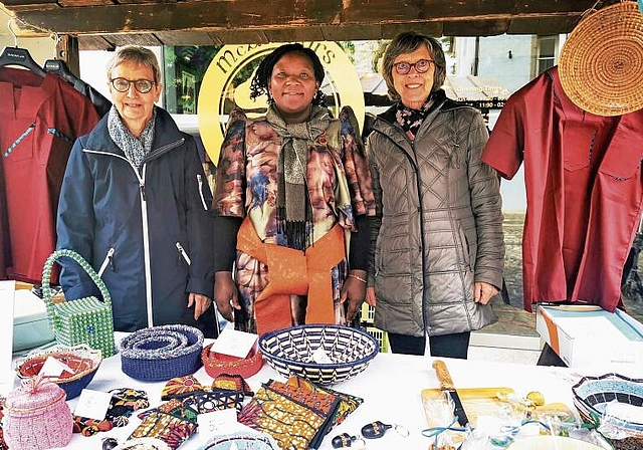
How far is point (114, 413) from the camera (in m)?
1.23
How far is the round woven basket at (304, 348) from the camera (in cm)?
146.6
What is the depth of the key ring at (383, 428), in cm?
116.2
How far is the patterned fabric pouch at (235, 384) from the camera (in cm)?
130.9
